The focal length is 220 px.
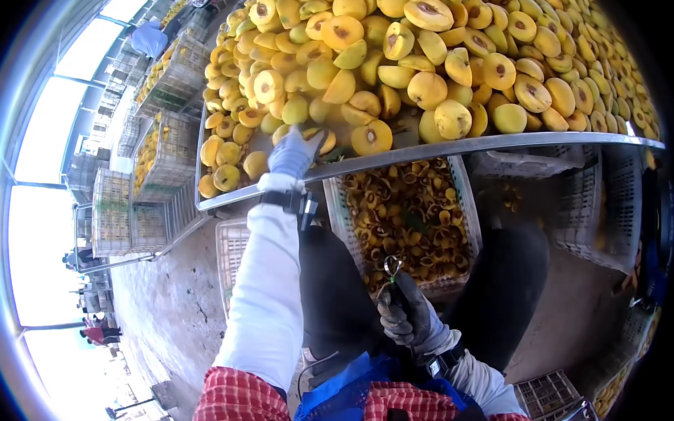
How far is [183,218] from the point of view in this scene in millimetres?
1070

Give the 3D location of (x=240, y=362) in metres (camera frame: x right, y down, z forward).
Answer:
(-0.101, 0.159, 0.177)

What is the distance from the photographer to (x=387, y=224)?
24.60 inches

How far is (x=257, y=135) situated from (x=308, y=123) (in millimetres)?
163

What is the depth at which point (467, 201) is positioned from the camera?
448 mm

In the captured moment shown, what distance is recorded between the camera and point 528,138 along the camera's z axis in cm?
25.3

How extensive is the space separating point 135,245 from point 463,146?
1.560 metres

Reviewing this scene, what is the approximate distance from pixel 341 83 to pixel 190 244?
1418 mm

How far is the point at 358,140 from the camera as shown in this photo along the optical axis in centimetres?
38.2

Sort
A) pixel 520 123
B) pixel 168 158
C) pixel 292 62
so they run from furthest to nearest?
pixel 168 158, pixel 292 62, pixel 520 123

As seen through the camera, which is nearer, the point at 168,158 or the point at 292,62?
the point at 292,62

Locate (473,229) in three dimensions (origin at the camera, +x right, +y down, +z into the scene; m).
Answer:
(0.310, 0.039, 0.436)

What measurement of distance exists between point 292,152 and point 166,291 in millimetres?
2031

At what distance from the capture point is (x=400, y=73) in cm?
30.8

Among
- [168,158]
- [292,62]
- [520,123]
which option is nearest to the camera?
[520,123]

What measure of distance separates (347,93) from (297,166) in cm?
16.7

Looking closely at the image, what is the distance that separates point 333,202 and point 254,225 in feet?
0.986

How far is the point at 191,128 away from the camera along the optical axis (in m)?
0.968

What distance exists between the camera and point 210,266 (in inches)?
47.00

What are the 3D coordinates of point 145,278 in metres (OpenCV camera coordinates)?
(-2.177, 0.747, 1.743)

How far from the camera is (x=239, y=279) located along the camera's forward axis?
28.0 centimetres
